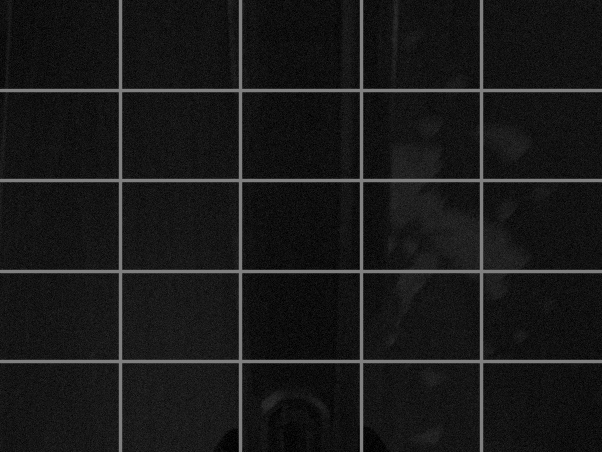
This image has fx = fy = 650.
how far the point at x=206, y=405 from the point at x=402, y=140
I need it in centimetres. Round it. 16 cm
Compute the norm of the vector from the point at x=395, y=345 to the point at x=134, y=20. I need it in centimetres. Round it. 25 cm
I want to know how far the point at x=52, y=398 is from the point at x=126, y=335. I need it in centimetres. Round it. 5 cm
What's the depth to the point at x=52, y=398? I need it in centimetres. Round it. 32 cm
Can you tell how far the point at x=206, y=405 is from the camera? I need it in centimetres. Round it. 30 cm
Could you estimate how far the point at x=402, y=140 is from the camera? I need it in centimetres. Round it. 32 cm
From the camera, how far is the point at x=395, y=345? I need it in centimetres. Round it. 29 cm
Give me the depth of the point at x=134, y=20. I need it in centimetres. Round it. 39 cm
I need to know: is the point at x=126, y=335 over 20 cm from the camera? yes
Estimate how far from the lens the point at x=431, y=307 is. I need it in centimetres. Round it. 29 cm
